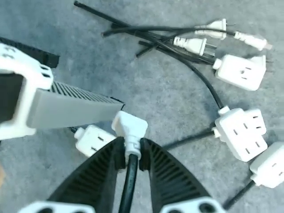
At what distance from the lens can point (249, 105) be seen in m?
0.250

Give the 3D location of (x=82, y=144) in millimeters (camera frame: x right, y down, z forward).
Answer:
(-65, 38, 198)

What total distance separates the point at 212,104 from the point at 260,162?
0.277 ft

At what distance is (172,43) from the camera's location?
9.76 inches

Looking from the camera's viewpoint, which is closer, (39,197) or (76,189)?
(76,189)

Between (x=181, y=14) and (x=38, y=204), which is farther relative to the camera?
(x=181, y=14)

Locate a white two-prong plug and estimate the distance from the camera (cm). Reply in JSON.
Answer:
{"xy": [129, 129], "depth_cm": 13.5}

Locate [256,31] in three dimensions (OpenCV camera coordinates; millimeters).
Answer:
(147, -101, 271)

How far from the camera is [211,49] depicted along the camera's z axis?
25.2 cm

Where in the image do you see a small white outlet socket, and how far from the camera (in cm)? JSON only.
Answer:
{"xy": [94, 140], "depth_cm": 20.0}

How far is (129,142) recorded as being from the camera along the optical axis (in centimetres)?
12.6

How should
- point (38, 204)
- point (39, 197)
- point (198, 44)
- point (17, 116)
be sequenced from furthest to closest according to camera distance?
1. point (198, 44)
2. point (39, 197)
3. point (17, 116)
4. point (38, 204)

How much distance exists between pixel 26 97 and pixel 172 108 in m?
0.159

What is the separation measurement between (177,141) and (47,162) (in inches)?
5.58

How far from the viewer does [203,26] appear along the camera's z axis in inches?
10.25

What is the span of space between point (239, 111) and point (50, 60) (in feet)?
0.619

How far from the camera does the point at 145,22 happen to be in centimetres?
25.5

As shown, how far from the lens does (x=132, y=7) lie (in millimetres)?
256

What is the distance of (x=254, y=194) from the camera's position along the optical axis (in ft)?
0.758
